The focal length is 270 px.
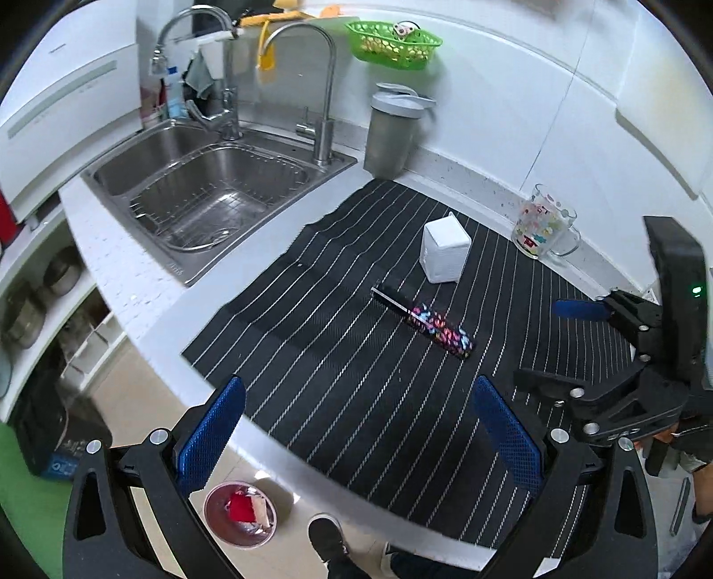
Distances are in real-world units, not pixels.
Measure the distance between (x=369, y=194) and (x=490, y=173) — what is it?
23.6 centimetres

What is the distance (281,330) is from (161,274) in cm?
18.3

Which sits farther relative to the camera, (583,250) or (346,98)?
(346,98)

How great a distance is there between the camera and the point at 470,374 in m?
0.266

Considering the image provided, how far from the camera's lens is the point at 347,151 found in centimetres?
51.2

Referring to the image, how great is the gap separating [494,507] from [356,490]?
138mm

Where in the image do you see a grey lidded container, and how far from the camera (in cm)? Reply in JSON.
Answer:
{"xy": [392, 129], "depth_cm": 38.2}

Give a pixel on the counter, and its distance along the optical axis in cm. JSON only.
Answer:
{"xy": [147, 311], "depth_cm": 24.6}

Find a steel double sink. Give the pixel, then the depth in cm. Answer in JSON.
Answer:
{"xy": [209, 187], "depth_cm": 54.0}

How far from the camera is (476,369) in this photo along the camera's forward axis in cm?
26.9

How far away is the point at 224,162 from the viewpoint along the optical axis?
51.6cm

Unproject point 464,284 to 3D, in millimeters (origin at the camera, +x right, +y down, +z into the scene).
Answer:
(136, -22, 338)

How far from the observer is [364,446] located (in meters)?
0.212

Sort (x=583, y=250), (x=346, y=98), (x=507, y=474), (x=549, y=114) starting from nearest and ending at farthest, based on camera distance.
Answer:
1. (x=507, y=474)
2. (x=549, y=114)
3. (x=583, y=250)
4. (x=346, y=98)

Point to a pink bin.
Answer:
(240, 519)

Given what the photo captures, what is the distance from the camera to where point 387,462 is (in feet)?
0.675

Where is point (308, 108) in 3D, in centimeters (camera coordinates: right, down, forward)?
(-11.5, -43.4, 49.7)

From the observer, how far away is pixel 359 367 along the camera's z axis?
9.98 inches

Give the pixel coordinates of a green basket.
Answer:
(395, 40)

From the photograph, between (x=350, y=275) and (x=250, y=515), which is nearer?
(x=350, y=275)

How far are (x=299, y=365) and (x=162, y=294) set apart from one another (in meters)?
0.190

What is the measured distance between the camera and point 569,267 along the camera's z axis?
42.0cm
